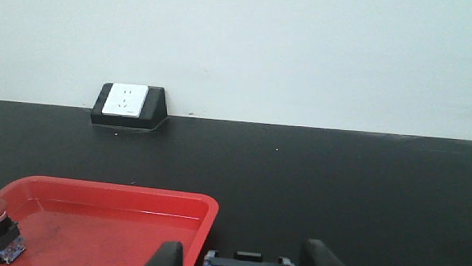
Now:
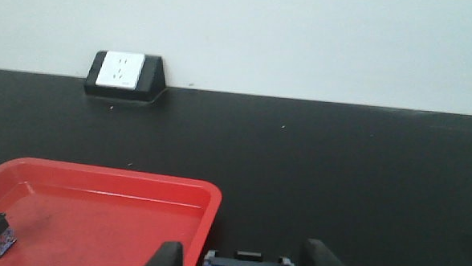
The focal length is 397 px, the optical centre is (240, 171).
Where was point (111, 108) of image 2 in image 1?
[116, 134]
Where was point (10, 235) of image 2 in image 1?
[21, 243]
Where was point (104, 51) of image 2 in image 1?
[111, 83]
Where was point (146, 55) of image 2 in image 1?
[149, 87]
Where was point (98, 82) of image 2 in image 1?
[104, 111]
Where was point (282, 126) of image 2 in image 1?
[276, 149]
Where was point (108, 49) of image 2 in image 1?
[114, 81]
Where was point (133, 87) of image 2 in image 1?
[137, 115]
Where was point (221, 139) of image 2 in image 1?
[219, 160]
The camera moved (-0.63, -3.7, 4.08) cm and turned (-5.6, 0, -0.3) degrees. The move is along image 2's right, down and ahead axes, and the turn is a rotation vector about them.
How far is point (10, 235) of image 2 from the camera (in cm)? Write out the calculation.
Match in image 1: (21, 243)
Lens distortion: small
Without the rotation = (21, 243) rotated by (5.6, 0, 0.3) degrees = (23, 202)
Shift in y = 202 − 235 = -33 px
Pixels from centre = 202 − 171 = 31 px
Depth = (focal length × move down − pixels from centre × move ahead) ÷ shift = (397 × (-3.7) − 31 × 4.08) ÷ (-33) = (-1468.9 − 126.48) ÷ (-33) = -1595.38 ÷ (-33) = 48.3 cm
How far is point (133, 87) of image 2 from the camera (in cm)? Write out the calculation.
Match in image 1: (137, 115)
Lens distortion: small
Without the rotation = (137, 115) rotated by (5.6, 0, 0.3) degrees = (135, 74)
Shift in y = 74 − 87 = -13 px
Pixels from centre = 74 − 171 = -97 px
Depth = (focal length × move down − pixels from centre × move ahead) ÷ shift = (397 × (-3.7) − (-97) × 4.08) ÷ (-13) = (-1468.9 − (-395.76)) ÷ (-13) = -1073.14 ÷ (-13) = 82.5 cm
